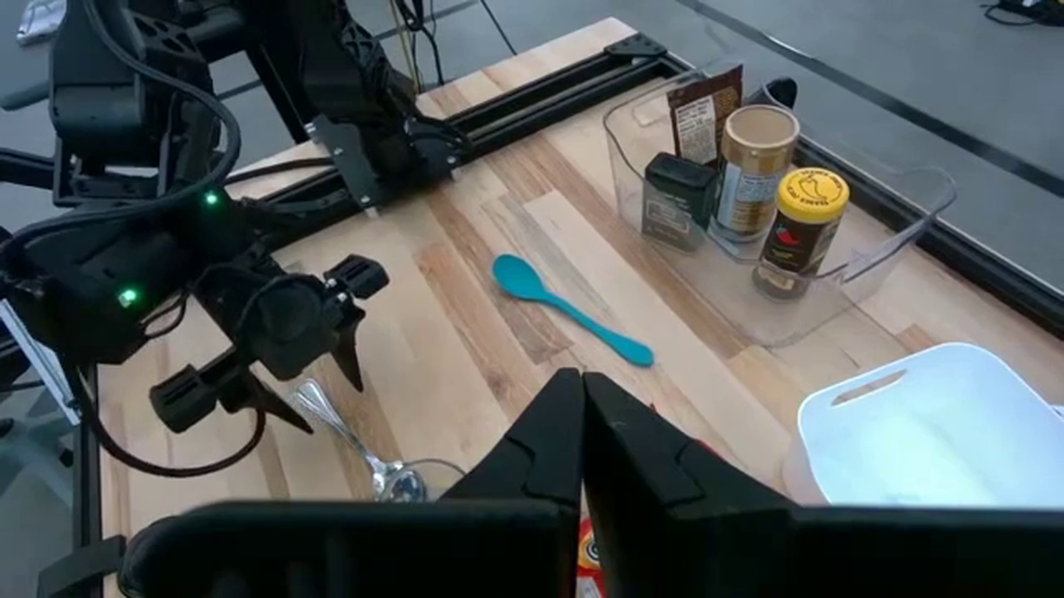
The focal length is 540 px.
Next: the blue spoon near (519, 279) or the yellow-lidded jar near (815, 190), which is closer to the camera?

The yellow-lidded jar.

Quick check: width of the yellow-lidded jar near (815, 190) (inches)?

1.8 in.

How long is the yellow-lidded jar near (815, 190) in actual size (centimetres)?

11.4 cm.

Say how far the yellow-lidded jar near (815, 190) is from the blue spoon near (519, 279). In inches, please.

10.2 in.

